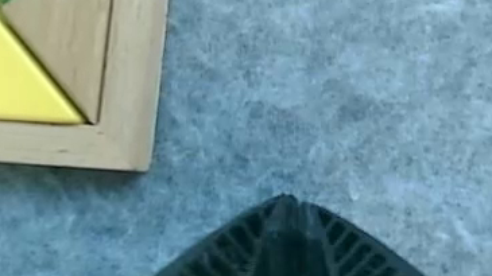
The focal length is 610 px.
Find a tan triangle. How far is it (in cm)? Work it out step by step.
Location: (61, 12)
Edges: (3, 6), (107, 18)
Size in pixels = √((107 - 3)² + (18 - 6)²) = 105 px
True size ≈ 2.3 cm
Distance from the camera = focal length · true size / size in pixels = 610 · 2.3 / 105 = 13.4 cm
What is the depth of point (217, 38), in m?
0.142
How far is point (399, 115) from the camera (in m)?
0.137
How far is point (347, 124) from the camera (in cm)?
13.8
